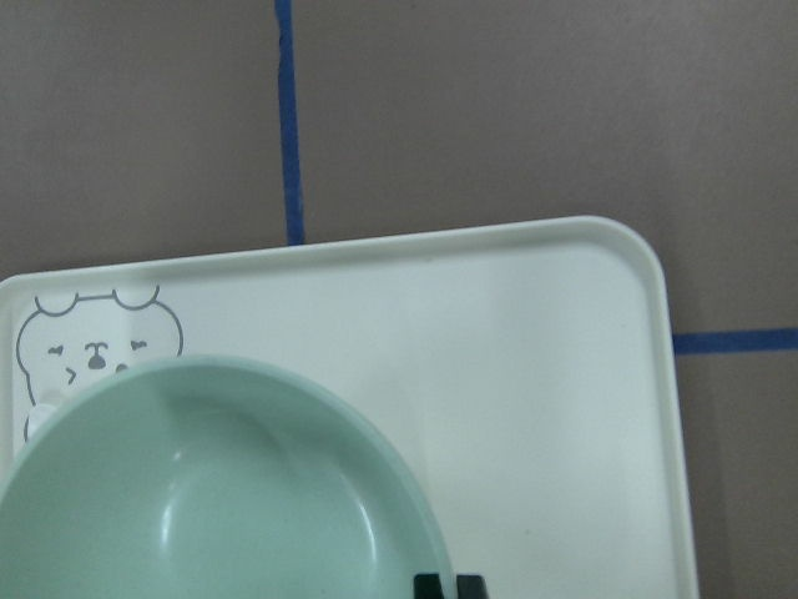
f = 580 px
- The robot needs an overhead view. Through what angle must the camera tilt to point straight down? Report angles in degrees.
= 14
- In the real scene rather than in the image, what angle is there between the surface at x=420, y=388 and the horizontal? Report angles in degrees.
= 1
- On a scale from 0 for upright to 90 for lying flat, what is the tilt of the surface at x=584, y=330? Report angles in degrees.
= 90
